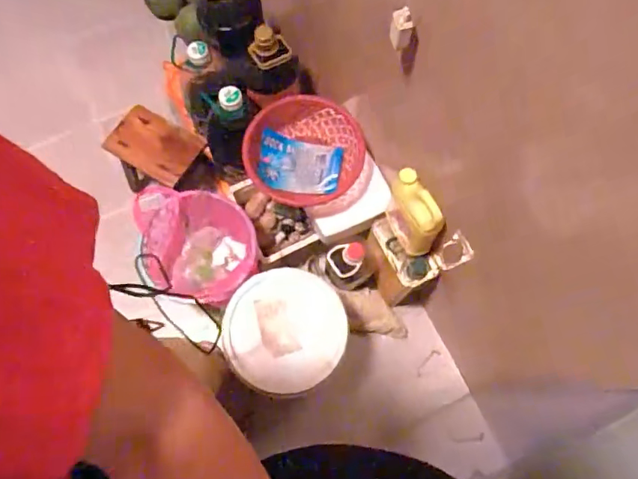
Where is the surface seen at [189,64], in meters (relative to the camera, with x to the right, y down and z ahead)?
(-0.366, -0.491, 1.338)

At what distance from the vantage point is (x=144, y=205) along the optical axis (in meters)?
1.153

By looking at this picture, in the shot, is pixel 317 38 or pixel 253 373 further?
pixel 317 38

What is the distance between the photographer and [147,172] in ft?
4.391

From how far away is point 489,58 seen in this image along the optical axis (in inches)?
42.84

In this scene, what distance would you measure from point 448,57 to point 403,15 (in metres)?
0.451

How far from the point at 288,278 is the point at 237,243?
0.226m

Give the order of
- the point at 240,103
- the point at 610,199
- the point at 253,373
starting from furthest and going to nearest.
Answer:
the point at 240,103 > the point at 610,199 > the point at 253,373

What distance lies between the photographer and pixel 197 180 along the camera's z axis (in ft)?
4.597

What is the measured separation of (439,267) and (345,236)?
0.234 m

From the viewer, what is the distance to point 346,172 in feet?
3.751

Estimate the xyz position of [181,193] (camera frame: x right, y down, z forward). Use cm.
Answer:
(-33.5, -11.1, 115.8)

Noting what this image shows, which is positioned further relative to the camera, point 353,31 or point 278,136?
point 278,136

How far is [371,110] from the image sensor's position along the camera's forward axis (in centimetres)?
127.0

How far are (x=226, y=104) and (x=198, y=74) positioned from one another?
0.223 metres

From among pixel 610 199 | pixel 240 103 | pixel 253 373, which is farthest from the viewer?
pixel 240 103

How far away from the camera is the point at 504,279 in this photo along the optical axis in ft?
3.986

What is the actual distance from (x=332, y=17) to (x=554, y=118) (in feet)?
1.785

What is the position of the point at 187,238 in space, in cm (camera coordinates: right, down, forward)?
(-32.8, -0.2, 118.5)

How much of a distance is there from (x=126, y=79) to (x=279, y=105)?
778mm

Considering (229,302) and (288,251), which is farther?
(288,251)

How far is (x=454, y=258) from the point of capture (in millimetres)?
1081

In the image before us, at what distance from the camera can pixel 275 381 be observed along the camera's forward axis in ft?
3.115
